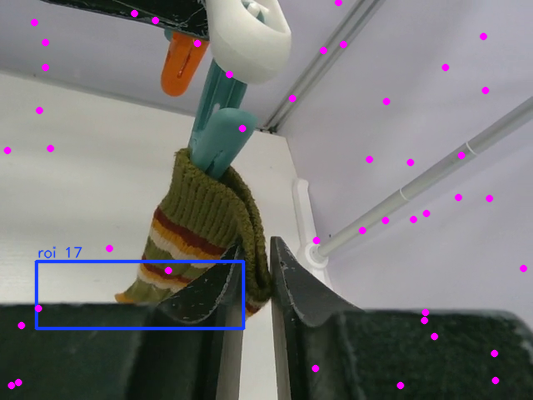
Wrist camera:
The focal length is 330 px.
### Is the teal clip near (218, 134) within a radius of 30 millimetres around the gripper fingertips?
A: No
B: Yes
A

